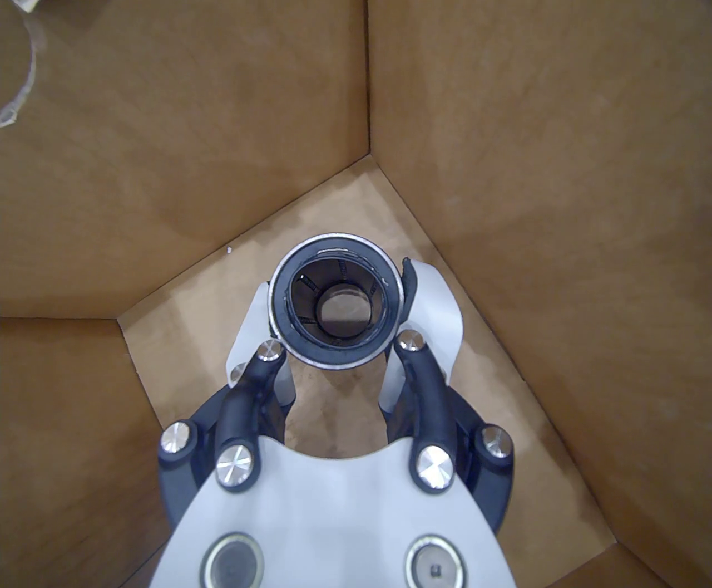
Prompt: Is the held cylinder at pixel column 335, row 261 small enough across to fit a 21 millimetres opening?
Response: No.

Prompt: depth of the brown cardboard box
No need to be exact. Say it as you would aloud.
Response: Seventy-seven millimetres.

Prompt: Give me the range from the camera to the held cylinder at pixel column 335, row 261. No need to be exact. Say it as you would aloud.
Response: One hundred five millimetres.

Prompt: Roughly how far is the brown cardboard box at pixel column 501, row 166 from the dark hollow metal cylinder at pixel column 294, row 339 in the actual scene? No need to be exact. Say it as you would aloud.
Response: Eighty-nine millimetres.

